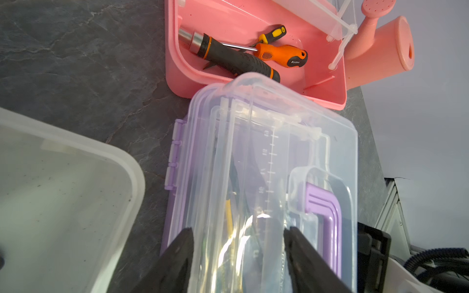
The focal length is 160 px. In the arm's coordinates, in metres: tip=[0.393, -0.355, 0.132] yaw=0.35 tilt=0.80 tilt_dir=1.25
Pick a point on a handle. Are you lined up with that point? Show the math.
Handle: pixel (287, 55)
Spot straight below the gripper: (184, 203)
Offset right in the picture ~ 0.144 m
Offset up in the picture ~ 0.200 m
Picture right, in the arm's axes = (cos(yaw), sin(yaw)) = (cos(0.35), sin(0.35)) = (0.939, 0.343)
Picture up, in the arm's axes = (-sin(yaw), cos(yaw)) = (-0.343, 0.939)
Move = offset right * picture right + offset up * picture up = 0.144 * (0.939, 0.343) + 0.200 * (-0.343, 0.939) = (0.067, 0.237) m
Target = tip + move = (0.393, -0.355) + (0.067, 0.237) = (0.460, -0.118) m
Length of the move = sqrt(0.067**2 + 0.237**2) = 0.246 m
Lined up (within 0.02 m)? 0.246 >= 0.02, so no
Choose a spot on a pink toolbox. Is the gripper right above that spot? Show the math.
Pink toolbox: pixel (233, 20)
Spot straight below the gripper: (184, 203)
Offset right in the picture ~ 0.059 m
Offset up in the picture ~ 0.233 m
Picture right, in the arm's axes = (cos(yaw), sin(yaw)) = (cos(0.35), sin(0.35)) = (0.939, 0.343)
Picture up, in the arm's axes = (-sin(yaw), cos(yaw)) = (-0.343, 0.939)
Move = offset right * picture right + offset up * picture up = 0.059 * (0.939, 0.343) + 0.233 * (-0.343, 0.939) = (-0.025, 0.239) m
Target = tip + move = (0.393, -0.355) + (-0.025, 0.239) = (0.368, -0.116) m
Length of the move = sqrt((-0.025)**2 + 0.239**2) = 0.240 m
Lined up (within 0.02 m)? 0.240 >= 0.02, so no
